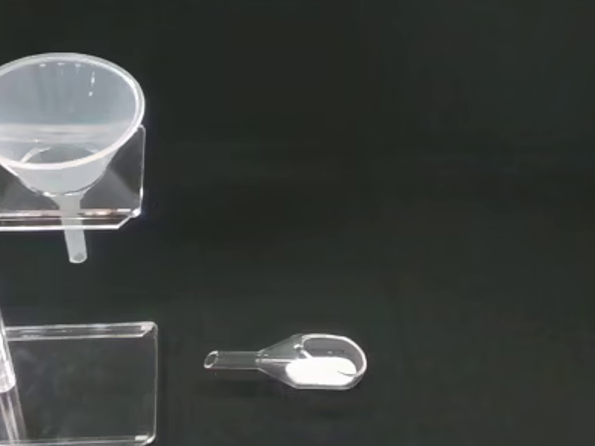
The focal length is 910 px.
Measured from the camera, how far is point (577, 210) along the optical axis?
75.5 cm

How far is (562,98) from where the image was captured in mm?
872

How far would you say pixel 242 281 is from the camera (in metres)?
0.67

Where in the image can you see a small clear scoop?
(298, 361)

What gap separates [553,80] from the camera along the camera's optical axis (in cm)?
89.2

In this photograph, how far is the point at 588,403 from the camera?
0.62 meters

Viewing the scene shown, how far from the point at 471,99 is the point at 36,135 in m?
0.49

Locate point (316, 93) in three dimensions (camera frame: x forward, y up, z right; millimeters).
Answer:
(855, 121, 18)

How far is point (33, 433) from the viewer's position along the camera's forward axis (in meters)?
0.57

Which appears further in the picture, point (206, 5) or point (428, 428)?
point (206, 5)

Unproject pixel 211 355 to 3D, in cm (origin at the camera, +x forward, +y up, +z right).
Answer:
(61.6, -8.9, -5.8)

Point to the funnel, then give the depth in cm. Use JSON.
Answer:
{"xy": [54, 123], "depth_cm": 48.1}

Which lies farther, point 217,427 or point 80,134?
point 217,427

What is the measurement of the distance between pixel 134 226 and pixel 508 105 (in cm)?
37.0

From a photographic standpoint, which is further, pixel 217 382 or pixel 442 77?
pixel 442 77

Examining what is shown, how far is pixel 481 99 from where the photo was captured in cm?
86.2

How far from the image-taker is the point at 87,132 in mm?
478

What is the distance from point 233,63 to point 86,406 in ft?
1.35

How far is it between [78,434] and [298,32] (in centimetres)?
48.2
